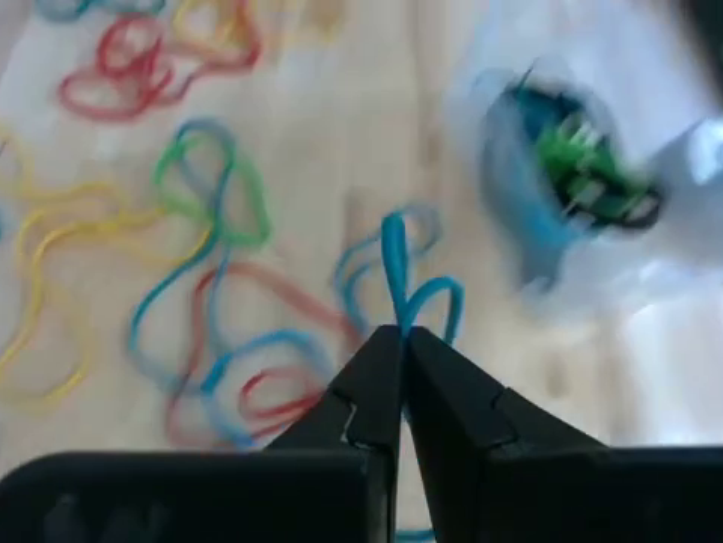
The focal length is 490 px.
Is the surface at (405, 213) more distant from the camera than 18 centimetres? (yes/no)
Yes.
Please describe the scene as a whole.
A dark gripper reaches in from the bottom of the view and holds a blue strand between its fingertips. Red, yellow, green and blue strands and loops are strewn across a pale wooden surface. At the upper right, a whitish, translucent item that resembles a bag surrounds some green and dark material.
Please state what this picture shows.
The picture shows a dark gripper holding a blue cord-like strand above a pale wooden surface scattered with colourful strands and loops.
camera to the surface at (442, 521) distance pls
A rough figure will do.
8 centimetres.
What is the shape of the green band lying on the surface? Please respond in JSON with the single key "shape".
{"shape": "closed loop"}
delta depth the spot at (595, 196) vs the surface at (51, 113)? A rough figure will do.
6 centimetres.
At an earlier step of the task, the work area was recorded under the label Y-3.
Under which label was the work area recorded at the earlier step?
The work area was recorded under the label Y-3.
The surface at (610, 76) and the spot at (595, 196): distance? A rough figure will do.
21 centimetres.
